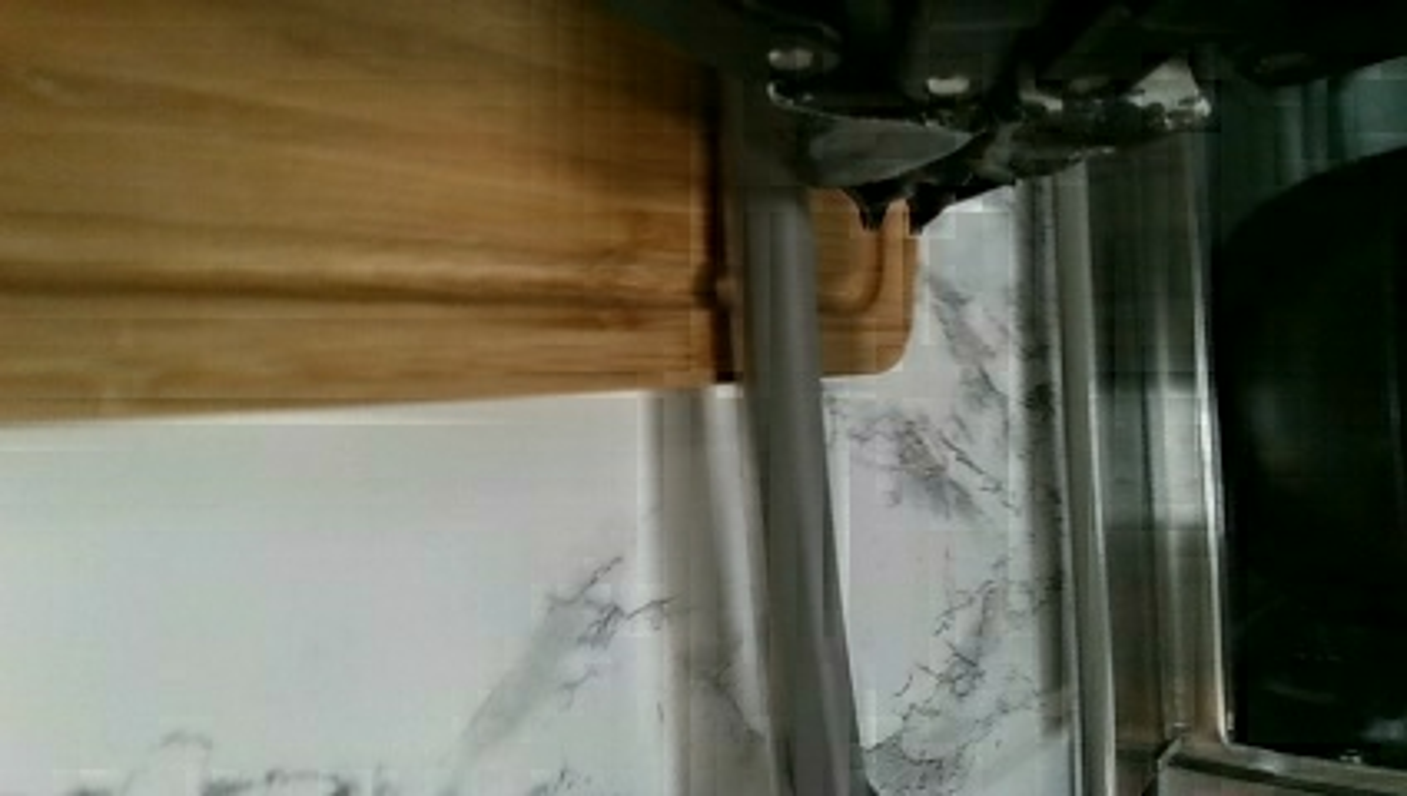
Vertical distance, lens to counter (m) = 0.148
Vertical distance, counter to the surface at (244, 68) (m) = 0.019
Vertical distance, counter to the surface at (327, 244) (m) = 0.019
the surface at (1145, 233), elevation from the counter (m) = 0.038
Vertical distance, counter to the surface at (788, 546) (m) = 0.035
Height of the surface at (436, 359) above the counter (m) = 0.019
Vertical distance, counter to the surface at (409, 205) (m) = 0.019
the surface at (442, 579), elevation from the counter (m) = 0.000
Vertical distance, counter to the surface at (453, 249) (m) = 0.019
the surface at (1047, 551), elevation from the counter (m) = 0.000
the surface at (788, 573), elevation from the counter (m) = 0.035
